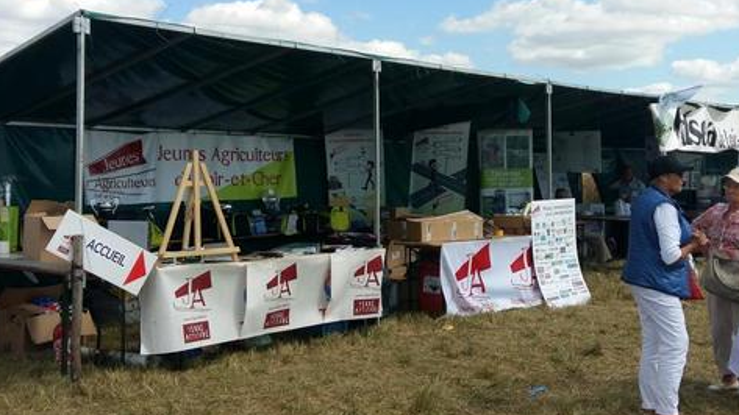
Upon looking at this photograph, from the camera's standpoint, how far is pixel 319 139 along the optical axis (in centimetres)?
1155

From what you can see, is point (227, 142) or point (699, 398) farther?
point (227, 142)

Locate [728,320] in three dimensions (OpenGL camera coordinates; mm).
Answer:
(2403, -758, -5515)

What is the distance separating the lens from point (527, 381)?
6.05 meters

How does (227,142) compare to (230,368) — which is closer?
(230,368)

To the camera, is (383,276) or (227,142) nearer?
(383,276)

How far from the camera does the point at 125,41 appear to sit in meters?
6.39

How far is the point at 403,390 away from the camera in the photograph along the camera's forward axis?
584 centimetres

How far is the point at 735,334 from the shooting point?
5.48m

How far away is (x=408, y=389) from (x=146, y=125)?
5.12 meters

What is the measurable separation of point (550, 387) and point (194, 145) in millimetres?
5810

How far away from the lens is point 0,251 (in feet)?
24.8

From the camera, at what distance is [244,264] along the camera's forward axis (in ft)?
21.8

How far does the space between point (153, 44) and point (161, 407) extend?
278cm

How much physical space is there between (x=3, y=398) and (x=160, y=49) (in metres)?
2.77

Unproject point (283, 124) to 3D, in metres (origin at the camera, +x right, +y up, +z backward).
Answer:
(-1.08, 1.06, -10.59)

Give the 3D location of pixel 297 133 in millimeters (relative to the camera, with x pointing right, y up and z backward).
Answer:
(-961, 1000, -11259)

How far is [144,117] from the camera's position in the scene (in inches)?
362

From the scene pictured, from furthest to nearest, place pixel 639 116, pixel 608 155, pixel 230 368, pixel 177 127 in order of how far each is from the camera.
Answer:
1. pixel 608 155
2. pixel 639 116
3. pixel 177 127
4. pixel 230 368

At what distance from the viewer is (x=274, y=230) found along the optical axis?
10697mm

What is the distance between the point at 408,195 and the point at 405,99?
3.05 m

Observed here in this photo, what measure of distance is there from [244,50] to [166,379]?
2.67 m

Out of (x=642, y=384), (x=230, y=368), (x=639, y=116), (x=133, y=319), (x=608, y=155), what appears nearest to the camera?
(x=642, y=384)
